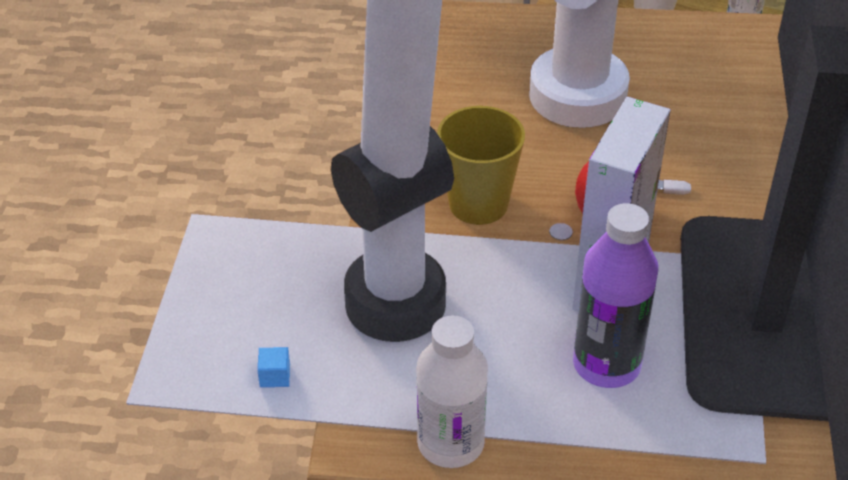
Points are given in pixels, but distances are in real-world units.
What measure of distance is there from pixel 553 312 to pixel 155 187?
117.5cm

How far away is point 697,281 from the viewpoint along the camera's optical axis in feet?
3.78

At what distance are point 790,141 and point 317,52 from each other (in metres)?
1.52

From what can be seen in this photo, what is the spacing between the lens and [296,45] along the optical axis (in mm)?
2440

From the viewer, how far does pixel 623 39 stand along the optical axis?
4.650 ft

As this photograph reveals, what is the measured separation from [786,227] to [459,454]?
305 millimetres

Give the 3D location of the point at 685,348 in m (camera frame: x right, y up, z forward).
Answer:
(0.216, -0.089, 1.103)

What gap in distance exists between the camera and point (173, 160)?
7.275 feet

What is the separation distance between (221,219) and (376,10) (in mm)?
390

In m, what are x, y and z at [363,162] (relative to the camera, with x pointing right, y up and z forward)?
(-0.045, 0.058, 0.999)

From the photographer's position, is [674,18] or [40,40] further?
[40,40]

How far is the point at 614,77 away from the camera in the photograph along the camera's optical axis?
131.5 centimetres

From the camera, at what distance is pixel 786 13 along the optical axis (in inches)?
47.46

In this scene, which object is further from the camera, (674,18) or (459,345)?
(674,18)

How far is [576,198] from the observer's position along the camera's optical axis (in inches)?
47.21

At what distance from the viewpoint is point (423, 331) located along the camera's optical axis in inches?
43.86

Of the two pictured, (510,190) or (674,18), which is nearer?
(510,190)

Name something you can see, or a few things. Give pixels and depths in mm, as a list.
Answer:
- plug (674, 187): 1242 mm
- coin (561, 231): 1210 mm
